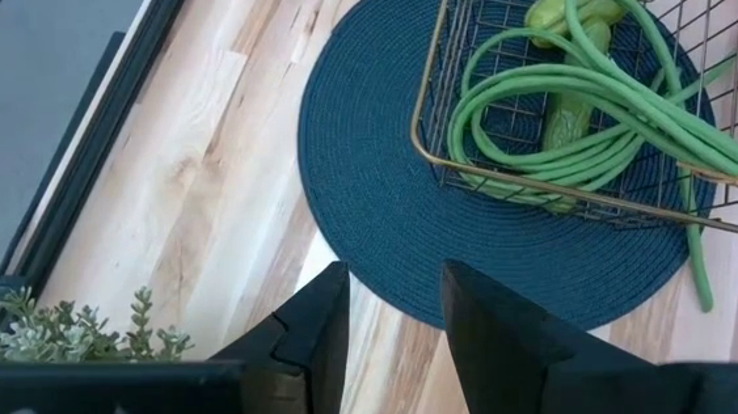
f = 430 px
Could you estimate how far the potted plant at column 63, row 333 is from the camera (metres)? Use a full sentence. In this image, the depth of the potted plant at column 63, row 333 is roughly 0.214 m.
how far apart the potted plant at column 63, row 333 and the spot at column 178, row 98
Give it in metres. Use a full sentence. The vector from the potted plant at column 63, row 333 to the spot at column 178, row 98 has a length of 0.278 m.
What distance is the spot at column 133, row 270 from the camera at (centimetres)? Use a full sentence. Looking through the camera, the spot at column 133, row 270 is about 38.7 cm away.
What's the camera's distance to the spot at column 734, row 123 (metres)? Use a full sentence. From the viewpoint of this photo, the spot at column 734, row 123 is 0.374 m away.
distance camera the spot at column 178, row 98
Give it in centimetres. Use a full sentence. In camera coordinates, the spot at column 178, row 98 has a depth of 42.6 cm.
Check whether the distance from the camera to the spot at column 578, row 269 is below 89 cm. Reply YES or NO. YES
